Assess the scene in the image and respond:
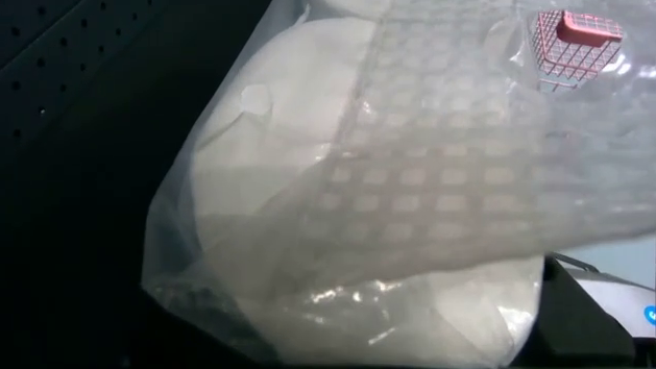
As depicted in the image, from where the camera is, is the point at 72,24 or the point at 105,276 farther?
the point at 72,24

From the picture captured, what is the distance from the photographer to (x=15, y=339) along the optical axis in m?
0.20

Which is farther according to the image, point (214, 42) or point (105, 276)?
point (214, 42)

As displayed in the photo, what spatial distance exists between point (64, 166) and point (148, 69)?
108 millimetres

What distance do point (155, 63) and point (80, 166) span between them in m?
0.11

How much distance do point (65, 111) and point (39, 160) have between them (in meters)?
0.05

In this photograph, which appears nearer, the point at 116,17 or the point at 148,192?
the point at 148,192

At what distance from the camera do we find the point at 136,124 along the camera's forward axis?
27.7cm

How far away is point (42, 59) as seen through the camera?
267 millimetres

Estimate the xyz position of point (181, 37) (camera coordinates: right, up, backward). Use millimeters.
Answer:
(-137, 139, -323)

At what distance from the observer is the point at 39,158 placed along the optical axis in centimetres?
25.8

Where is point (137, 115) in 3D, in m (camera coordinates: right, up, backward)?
(-0.157, 0.057, -0.281)

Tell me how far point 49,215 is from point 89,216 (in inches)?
1.12

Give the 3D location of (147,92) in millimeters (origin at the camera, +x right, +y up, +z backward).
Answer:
(-154, 79, -292)

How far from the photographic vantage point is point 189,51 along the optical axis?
315 mm

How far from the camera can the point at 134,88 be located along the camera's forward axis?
0.29 meters

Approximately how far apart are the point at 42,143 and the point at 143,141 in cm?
7.5

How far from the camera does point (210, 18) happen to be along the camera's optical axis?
0.34m

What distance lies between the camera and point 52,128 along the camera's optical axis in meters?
0.27

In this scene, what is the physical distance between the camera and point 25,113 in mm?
260

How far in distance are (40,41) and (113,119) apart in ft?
0.24
